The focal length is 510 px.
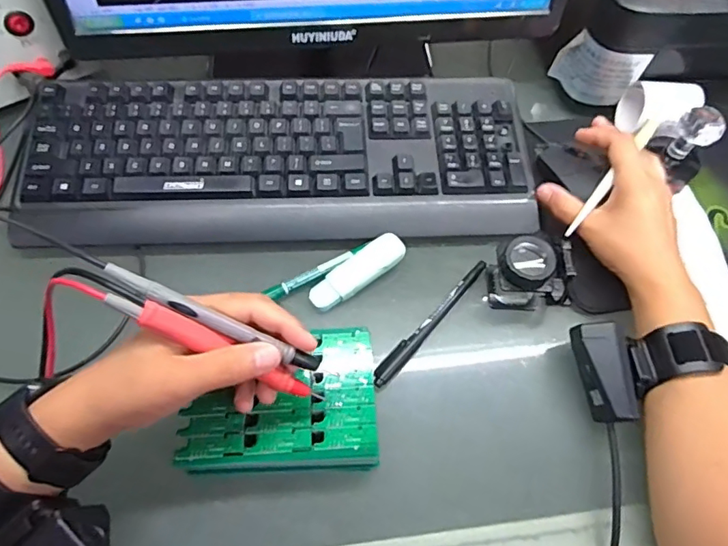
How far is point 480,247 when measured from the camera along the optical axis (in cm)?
44.5

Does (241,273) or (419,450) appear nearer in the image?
(419,450)

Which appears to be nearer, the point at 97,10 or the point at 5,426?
the point at 5,426

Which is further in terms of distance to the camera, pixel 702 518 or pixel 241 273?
pixel 241 273

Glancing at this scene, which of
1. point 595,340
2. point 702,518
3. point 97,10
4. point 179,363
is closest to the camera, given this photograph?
point 179,363

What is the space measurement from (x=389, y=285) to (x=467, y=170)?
0.399 feet

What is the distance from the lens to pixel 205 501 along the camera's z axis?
342mm

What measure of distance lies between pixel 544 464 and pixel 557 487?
0.055ft

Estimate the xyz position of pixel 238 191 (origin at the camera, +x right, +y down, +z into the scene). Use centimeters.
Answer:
(-10.5, -6.8, 42.6)

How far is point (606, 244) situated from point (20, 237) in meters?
0.475

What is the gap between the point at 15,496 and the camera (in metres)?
0.272

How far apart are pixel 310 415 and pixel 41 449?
153mm

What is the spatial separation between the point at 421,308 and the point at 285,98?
0.226 m

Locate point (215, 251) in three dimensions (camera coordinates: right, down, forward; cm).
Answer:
(-12.7, -1.8, 43.4)

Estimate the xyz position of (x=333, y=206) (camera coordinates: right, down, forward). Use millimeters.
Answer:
(-26, -56, 428)

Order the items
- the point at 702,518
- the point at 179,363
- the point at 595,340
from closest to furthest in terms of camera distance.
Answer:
the point at 179,363 < the point at 702,518 < the point at 595,340

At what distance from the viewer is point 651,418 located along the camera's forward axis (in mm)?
360

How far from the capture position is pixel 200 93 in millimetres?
459

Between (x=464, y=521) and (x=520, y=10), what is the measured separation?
0.428 m

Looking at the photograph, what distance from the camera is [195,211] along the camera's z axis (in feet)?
1.383

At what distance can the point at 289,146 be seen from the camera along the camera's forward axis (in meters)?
0.443

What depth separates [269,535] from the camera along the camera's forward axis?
13.29 inches

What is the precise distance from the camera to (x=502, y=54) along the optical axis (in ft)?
1.864
